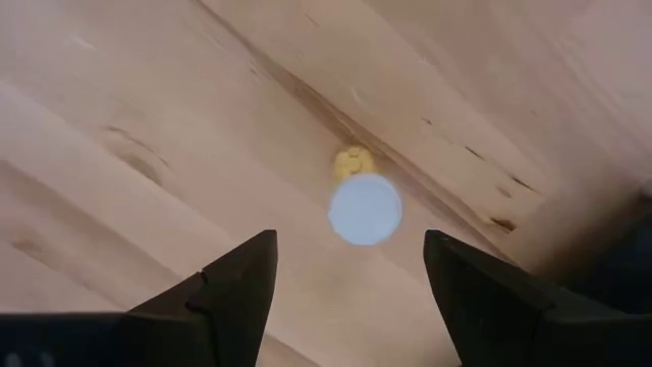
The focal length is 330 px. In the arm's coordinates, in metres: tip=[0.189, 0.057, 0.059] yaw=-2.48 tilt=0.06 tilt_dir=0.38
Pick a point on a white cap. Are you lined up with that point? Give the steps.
White cap: pixel (365, 213)
Spot straight below the gripper: (353, 228)
Offset right in the picture ≈ 0.004 m
Offset up in the picture ≈ 0.006 m
Picture right, in the arm's axes = (cos(yaw), sin(yaw)) = (cos(-2.48), sin(-2.48)) = (-0.789, -0.614)
Picture up, in the arm's axes = (-sin(yaw), cos(yaw)) = (0.614, -0.789)
Move = offset right × picture right + offset up × picture up = 0.004 × (-0.789, -0.614) + 0.006 × (0.614, -0.789) = (0.001, -0.007) m
New position = tip + move = (0.189, 0.057) + (0.001, -0.007) = (0.190, 0.050) m
Distance to move = √(0.001² + (-0.007)²) = 0.007 m
Lined up (within 0.02 m)? 0.007 < 0.02, so yes
